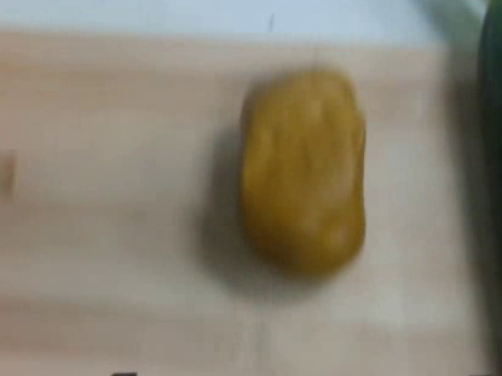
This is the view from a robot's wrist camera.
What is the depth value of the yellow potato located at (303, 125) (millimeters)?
314 mm
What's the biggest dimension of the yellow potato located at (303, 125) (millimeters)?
88 mm
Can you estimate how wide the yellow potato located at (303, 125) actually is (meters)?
0.050 m
